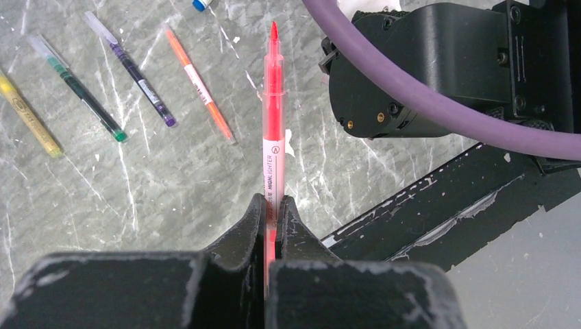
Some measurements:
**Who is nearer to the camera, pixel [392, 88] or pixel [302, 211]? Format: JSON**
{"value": "pixel [392, 88]"}

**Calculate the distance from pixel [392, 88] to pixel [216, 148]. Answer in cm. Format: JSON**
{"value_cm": 27.2}

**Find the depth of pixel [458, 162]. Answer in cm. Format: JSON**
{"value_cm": 37.4}

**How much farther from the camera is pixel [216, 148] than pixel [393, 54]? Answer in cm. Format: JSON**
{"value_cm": 22.1}

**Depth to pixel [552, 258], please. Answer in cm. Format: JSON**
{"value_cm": 38.5}

